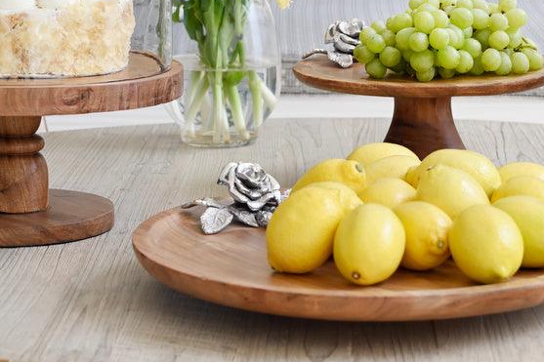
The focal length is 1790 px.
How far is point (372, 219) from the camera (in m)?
1.55
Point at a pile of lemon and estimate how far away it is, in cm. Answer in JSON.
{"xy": [421, 216], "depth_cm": 158.2}
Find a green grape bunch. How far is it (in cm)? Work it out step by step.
Pixel: (449, 39)
Edge pixels: (355, 47), (527, 37)
Apparent size = sqrt((527 - 355)^2 + (47 - 37)^2) = 172 px
Real size ≈ 19.6 cm
Distance from the camera = focal length * real size / apparent size = 1790 * 19.6 / 172 = 204.0 cm
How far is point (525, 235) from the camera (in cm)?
157.5
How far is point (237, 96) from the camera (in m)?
2.16
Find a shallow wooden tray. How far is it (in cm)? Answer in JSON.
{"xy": [328, 290], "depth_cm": 154.3}
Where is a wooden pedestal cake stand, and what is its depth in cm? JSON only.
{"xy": [418, 98], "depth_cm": 201.0}
